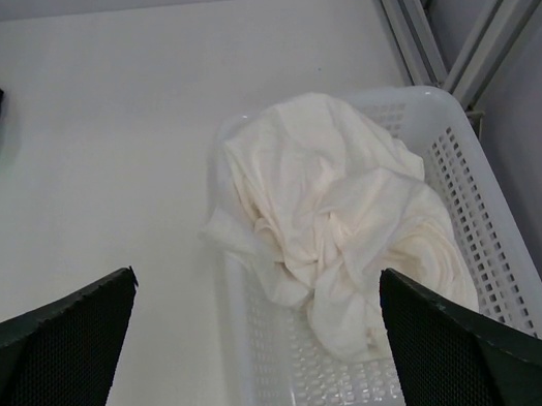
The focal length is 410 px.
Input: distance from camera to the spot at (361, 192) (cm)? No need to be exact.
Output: 37
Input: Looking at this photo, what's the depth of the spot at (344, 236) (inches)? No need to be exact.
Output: 15
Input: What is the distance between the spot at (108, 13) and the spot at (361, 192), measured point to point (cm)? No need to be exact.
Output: 56
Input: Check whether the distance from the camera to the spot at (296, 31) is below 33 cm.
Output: No
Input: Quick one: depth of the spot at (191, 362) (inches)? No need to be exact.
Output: 17
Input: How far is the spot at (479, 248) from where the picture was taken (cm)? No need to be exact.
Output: 40
